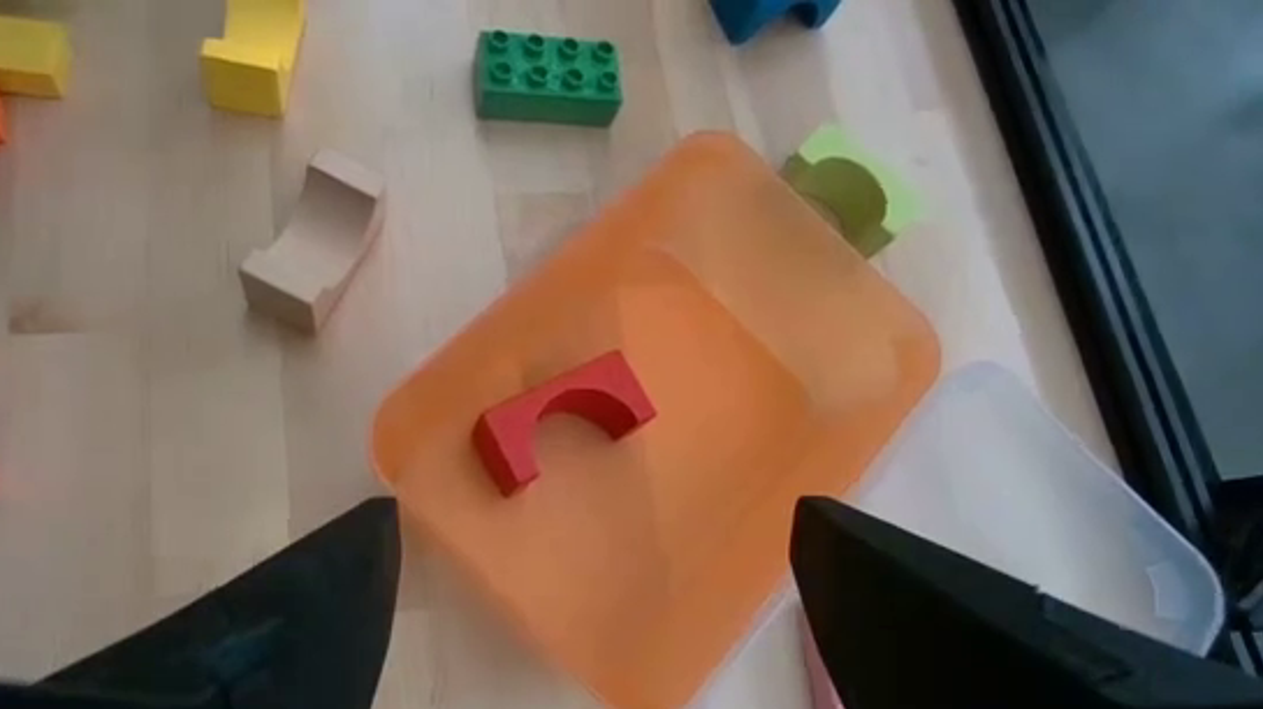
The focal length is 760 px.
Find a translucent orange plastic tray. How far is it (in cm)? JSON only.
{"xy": [626, 557], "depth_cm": 29.7}
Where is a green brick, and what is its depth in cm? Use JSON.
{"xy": [543, 77], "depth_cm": 33.1}
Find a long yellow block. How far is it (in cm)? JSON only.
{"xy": [24, 49], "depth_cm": 28.7}
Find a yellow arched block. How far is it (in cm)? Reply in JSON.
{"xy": [244, 59], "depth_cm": 29.1}
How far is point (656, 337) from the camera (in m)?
0.329
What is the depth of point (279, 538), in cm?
27.1
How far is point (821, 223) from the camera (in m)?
0.287
